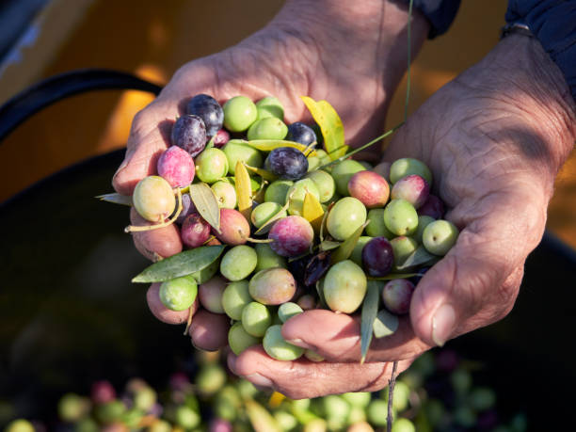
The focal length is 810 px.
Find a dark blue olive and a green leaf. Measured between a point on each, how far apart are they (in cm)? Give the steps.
Dark blue olive: at (189, 134), depth ≈ 36.4 cm
Green leaf: at (180, 264), depth ≈ 33.7 cm
Gap in the image plane ≈ 5.7 cm
Depth gap = 36.4 − 33.7 = 2.7 cm
Straight-line distance = √(gap in the image plane² + depth gap²) = √(5.7² + 2.7²) = 6.3 cm
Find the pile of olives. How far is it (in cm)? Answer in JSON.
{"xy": [290, 221], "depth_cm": 33.7}
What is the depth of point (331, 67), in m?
0.452
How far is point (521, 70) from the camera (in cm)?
39.5
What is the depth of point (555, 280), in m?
0.424
